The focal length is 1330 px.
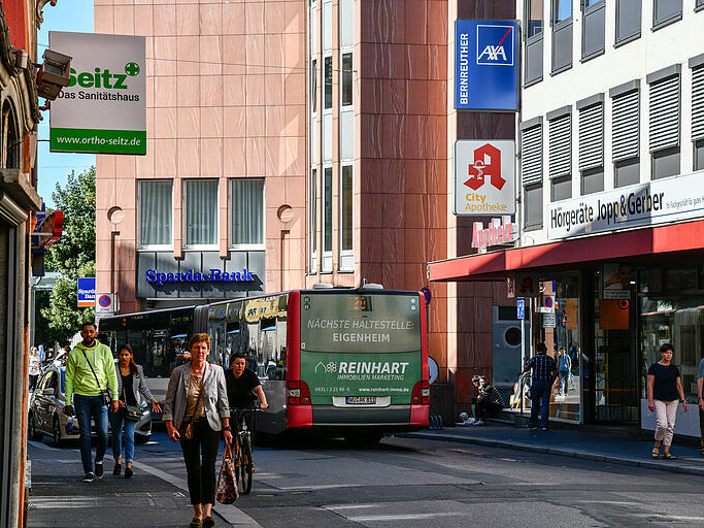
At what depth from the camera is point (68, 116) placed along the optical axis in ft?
62.3

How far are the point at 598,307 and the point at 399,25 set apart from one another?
14667 mm

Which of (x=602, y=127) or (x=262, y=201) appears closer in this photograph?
(x=602, y=127)

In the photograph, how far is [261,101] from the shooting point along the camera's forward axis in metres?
47.4

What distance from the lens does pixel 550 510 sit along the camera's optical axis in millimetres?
12445

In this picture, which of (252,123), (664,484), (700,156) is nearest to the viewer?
(664,484)

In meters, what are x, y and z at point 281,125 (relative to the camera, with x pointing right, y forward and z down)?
(-2.49, 47.24, -4.92)

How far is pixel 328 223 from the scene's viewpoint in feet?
132

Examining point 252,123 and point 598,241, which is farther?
point 252,123

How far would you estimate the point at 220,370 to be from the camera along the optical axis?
1170 cm

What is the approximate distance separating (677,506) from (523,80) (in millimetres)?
17277

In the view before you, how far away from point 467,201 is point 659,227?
8085 mm

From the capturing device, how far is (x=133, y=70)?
19.2m

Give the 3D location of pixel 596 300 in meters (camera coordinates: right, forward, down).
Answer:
(4.95, 26.88, 0.74)

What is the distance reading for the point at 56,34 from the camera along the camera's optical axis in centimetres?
1927

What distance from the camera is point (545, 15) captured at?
1091 inches

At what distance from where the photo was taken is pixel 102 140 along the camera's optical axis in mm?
19095

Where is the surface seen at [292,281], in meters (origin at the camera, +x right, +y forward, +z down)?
(-2.11, 46.99, 0.60)

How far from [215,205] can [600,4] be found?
2512 centimetres

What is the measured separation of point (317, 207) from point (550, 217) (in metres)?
15.2

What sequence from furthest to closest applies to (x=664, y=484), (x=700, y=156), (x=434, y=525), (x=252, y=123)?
(x=252, y=123), (x=700, y=156), (x=664, y=484), (x=434, y=525)

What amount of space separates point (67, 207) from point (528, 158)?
35.9 m

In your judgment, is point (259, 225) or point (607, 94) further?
point (259, 225)
